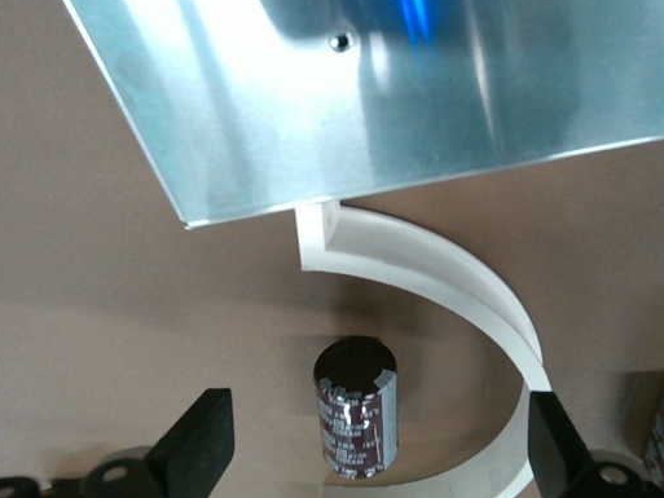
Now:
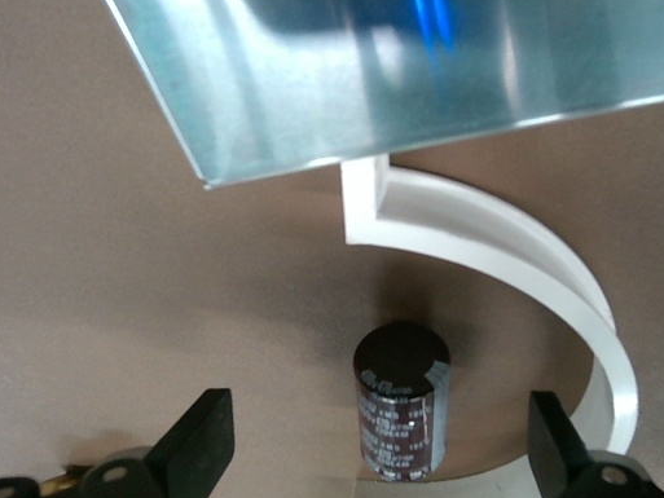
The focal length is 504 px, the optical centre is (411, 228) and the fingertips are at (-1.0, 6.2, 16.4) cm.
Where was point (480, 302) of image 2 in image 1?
[422, 318]
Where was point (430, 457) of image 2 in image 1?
[382, 455]
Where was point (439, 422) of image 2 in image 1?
[388, 423]
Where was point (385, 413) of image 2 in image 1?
[339, 415]
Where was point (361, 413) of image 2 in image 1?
[321, 417]
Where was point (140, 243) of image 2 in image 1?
[129, 271]
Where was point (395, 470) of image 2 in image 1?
[351, 467]
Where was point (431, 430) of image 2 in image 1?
[381, 430]
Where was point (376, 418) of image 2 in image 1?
[333, 420]
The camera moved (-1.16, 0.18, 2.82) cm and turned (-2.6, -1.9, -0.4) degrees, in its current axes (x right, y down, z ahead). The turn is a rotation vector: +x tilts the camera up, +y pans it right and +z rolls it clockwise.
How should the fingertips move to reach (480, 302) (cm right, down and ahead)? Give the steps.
Match in image 1: (422, 318)
Lens distortion: small
Without the rotation = (422, 318) rotated by (2.6, 1.9, 0.4) degrees = (438, 295)
Disparity in x = 438 - 480 = -42 px
Pixels from centre = 438 - 411 = 27 px
Depth = (focal length × move right - pixels from centre × move ahead) / disparity = (504 × (-1.16) - 27 × 2.82) / (-42) = (-584.64 - 76.14) / (-42) = -660.78 / (-42) = 15.7 cm
Right of the camera = (x - centre x) × depth / focal length = (480 - 411) × 15.7 / 504 = 2.1 cm
Down from the camera = (y - centre y) × depth / focal length = (302 - 228) × 15.7 / 504 = 2.3 cm
Offset = (right, down, depth) - fingertips = (2.1, 2.3, 15.7) - (-1.0, 6.2, 16.4) = (3.1, -3.9, -0.7) cm
Is that point where the fingertips would close? no
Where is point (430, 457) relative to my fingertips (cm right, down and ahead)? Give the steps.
Match in image 1: (382, 455)
Lens distortion: small
Without the rotation = (382, 455) rotated by (2.6, 1.9, 0.4) degrees = (398, 428)
Disparity in x = 398 - 430 = -32 px
Pixels from centre = 398 - 411 = -13 px
Depth = (focal length × move right - pixels from centre × move ahead) / disparity = (504 × (-1.16) - (-13) × 2.82) / (-32) = (-584.64 - (-36.66)) / (-32) = -547.98 / (-32) = 17.1 cm
Right of the camera = (x - centre x) × depth / focal length = (430 - 411) × 17.1 / 504 = 0.6 cm
Down from the camera = (y - centre y) × depth / focal length = (457 - 228) × 17.1 / 504 = 7.8 cm
Offset = (right, down, depth) - fingertips = (0.6, 7.8, 17.1) - (-1.0, 6.2, 16.4) = (1.6, 1.6, 0.7) cm
Is that point where the fingertips would close? maybe
